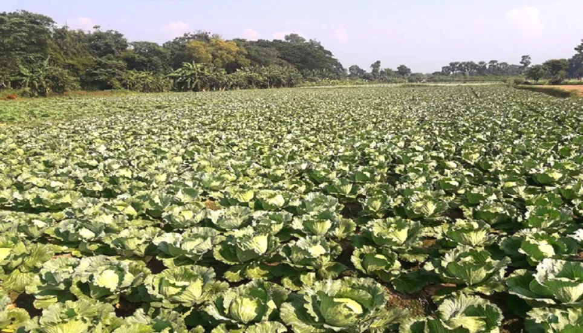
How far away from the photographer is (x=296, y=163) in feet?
23.2

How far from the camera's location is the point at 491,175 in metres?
6.54

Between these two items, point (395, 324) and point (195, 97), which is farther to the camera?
point (195, 97)

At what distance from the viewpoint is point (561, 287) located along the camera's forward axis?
2.41m

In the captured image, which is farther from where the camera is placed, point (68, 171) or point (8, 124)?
point (8, 124)

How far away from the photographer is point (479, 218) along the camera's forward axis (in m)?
4.29

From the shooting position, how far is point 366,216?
4715 millimetres

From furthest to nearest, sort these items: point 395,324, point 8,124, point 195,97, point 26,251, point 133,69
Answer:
point 133,69
point 195,97
point 8,124
point 26,251
point 395,324

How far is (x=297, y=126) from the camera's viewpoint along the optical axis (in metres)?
14.5

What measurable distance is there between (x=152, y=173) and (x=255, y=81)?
6134cm

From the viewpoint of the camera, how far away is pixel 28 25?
42.2 meters

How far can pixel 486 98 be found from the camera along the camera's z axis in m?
26.4

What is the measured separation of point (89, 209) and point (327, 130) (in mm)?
9909

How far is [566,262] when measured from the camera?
2.66m

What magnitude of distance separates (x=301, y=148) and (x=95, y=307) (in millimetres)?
6908

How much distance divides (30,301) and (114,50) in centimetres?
7231

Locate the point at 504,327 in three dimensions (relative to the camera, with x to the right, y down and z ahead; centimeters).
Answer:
(179, 136, 282)

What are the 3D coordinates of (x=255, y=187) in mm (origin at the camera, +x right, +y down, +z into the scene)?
(-606, 346, 5641)

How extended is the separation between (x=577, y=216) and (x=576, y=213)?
0.32 feet

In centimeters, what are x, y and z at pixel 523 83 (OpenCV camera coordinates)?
(4471, -1609, 6456)

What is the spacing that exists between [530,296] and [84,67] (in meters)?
55.6

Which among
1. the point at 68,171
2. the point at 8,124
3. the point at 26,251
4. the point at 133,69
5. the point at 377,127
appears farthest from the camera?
the point at 133,69

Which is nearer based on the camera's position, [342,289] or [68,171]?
[342,289]
